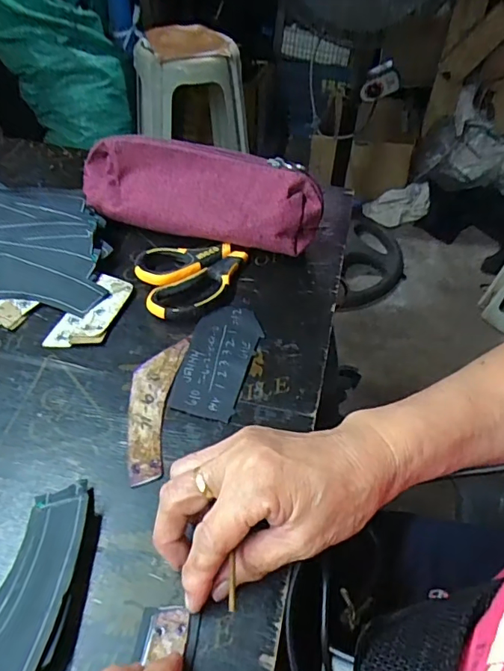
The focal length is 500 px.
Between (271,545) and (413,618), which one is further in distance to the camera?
(413,618)

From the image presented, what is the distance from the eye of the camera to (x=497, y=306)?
1.35 metres

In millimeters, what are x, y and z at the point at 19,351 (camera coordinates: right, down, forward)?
(-183, 13, 395)

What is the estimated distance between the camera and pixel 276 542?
263mm

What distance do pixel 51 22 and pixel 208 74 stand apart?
0.61 m

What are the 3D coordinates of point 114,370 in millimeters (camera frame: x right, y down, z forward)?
(-105, 27, 386)

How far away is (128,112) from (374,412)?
1758 mm

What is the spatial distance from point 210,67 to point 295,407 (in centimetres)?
124.2

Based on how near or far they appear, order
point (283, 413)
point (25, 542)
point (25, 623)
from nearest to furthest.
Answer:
point (25, 623), point (25, 542), point (283, 413)

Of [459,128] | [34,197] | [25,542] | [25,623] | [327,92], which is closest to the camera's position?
[25,623]

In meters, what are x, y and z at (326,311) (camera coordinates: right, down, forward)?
(0.064, -0.021, 0.434)

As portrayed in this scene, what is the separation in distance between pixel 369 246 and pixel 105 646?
4.851 ft

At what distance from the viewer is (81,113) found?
1.64 meters

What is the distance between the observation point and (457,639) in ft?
0.93

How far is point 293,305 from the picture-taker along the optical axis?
1.434 ft

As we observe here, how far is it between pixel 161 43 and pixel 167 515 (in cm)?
158.2

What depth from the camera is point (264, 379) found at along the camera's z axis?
0.38 m

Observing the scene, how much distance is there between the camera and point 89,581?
0.952ft

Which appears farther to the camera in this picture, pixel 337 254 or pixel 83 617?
pixel 337 254

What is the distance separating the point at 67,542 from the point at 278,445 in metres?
0.13

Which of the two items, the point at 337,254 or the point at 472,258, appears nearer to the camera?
the point at 337,254

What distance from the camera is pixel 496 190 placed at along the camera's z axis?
1.60 m

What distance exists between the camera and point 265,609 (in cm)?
27.6
